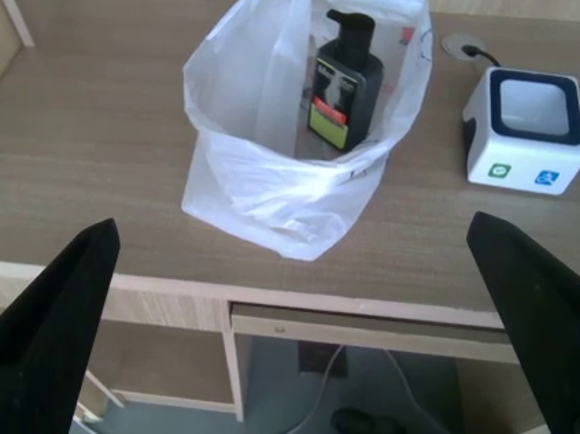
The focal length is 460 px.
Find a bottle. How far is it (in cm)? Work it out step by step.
Pixel: (348, 75)
Opposite edges: (315, 76), (380, 87)
Size in pixels = sqrt((380 - 315)**2 + (87 - 76)**2) = 66 px
Physical size ~ 6.1 cm
Depth = focal length * physical size / size in pixels = 460 * 6.1 / 66 = 42.5 cm
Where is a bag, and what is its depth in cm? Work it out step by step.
Pixel: (279, 189)
Opposite edges: (194, 126), (408, 128)
Size in pixels = sqrt((408 - 194)**2 + (128 - 126)**2) = 214 px
Physical size ~ 17.8 cm
Depth = focal length * physical size / size in pixels = 460 * 17.8 / 214 = 38.3 cm
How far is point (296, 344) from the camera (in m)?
1.081
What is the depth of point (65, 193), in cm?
45.1
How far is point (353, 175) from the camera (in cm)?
35.9
